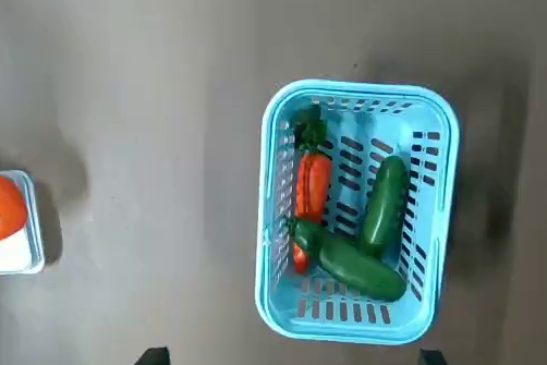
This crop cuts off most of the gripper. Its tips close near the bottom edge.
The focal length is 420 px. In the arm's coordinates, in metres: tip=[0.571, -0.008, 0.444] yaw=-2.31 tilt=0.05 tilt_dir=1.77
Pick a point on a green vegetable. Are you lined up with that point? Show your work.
Green vegetable: at (354, 268)
Going straight down, the gripper lands at: (324, 199)
Error right in the picture ≈ 0.039 m
Error up in the picture ≈ -0.081 m
Picture right, in the arm's axes = (cos(yaw), sin(yaw)) = (cos(-2.31), sin(-2.31)) = (-0.674, -0.739)
Picture up, in the arm's axes = (-sin(yaw), cos(yaw)) = (0.739, -0.674)
Move = error right · picture right + error up · picture up = 0.039 · (-0.674, -0.739) + (-0.081) · (0.739, -0.674) = (-0.086, 0.026) m
Target = tip + move = (0.571, -0.008) + (-0.086, 0.026) = (0.485, 0.018) m
Length of the move = √((-0.086)² + 0.026²) = 0.090 m
Lined up (within 0.02 m)? 0.090 ≥ 0.02, so no
